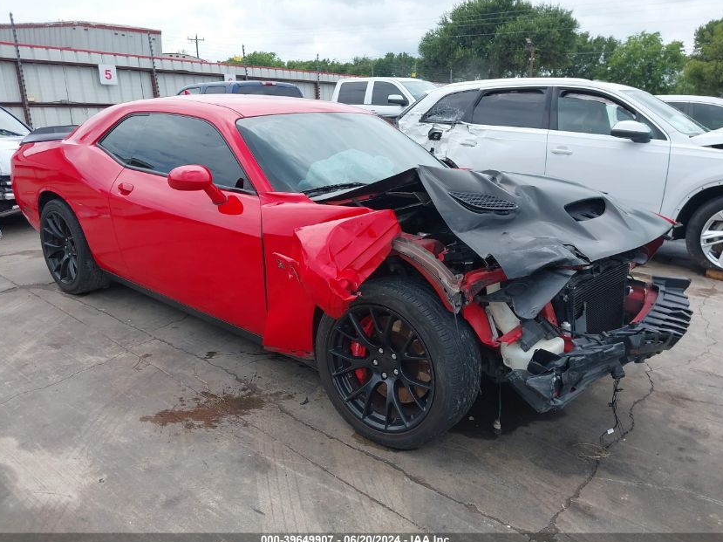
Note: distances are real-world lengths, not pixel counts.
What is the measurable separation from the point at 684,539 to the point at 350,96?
1143 cm

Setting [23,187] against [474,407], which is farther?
[23,187]

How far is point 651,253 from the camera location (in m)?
3.25

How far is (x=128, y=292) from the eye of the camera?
15.6ft

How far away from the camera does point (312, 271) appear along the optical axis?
7.28 ft

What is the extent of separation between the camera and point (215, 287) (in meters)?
3.23

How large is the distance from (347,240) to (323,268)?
166 mm

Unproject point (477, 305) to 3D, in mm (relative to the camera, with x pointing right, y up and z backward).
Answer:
(519, -156, -2436)

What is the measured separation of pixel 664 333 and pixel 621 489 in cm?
75

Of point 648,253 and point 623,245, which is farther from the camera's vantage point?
point 648,253

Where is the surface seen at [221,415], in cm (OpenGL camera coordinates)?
(-76, -78, -295)

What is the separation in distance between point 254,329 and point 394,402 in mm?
995

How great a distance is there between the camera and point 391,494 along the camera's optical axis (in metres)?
2.37

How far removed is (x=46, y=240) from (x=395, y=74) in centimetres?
6631

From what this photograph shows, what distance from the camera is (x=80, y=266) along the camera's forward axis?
4375mm

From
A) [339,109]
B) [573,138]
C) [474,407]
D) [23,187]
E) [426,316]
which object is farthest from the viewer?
[573,138]

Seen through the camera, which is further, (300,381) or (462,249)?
(300,381)

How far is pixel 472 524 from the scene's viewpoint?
220 centimetres

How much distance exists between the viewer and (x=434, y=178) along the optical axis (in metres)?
2.61

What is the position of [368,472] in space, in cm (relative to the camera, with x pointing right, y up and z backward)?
(3, -93, -251)

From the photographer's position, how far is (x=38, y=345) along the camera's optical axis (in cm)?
378

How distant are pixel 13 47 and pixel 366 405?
55.5ft

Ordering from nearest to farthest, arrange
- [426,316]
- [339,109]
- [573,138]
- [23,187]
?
1. [426,316]
2. [339,109]
3. [23,187]
4. [573,138]
